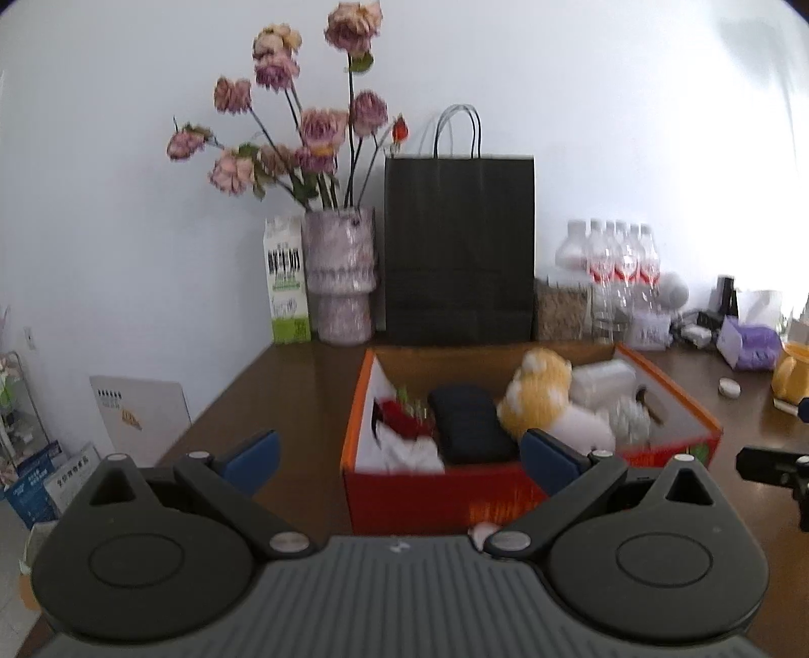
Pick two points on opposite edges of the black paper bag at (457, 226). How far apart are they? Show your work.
Physical span ≈ 25.1 cm
Edge pixels: (385, 226), (534, 226)
Apparent span = 534 - 385 = 149 px
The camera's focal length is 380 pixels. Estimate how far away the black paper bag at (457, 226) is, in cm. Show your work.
Depth = focal length × physical span / apparent span = 380 × 25.1 / 149 = 64.0 cm
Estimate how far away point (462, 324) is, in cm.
65.3
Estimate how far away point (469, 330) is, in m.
0.653
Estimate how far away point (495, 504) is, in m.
0.251
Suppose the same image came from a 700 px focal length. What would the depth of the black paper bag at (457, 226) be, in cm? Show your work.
Depth = focal length × physical span / apparent span = 700 × 25.1 / 149 = 117.9 cm
